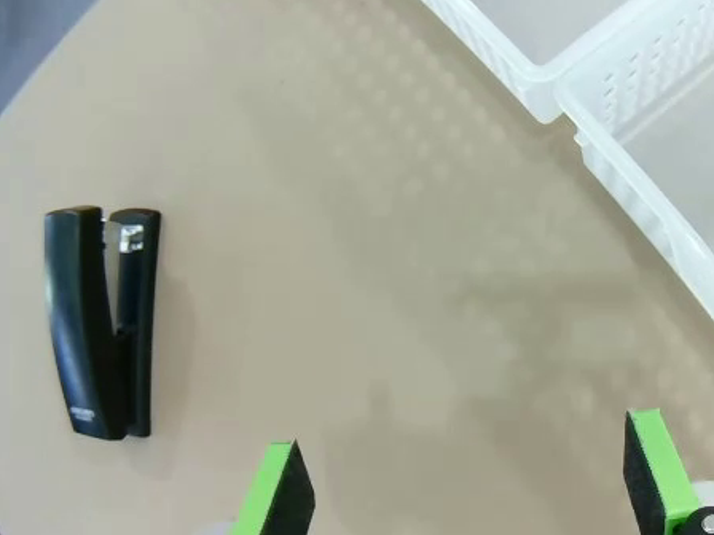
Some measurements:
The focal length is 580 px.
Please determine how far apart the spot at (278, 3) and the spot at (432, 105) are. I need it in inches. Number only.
4.4

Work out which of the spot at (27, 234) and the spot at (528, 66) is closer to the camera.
spot at (528, 66)

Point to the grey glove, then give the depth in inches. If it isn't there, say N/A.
N/A

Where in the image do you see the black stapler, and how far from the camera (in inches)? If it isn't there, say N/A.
(104, 322), 10.3 inches

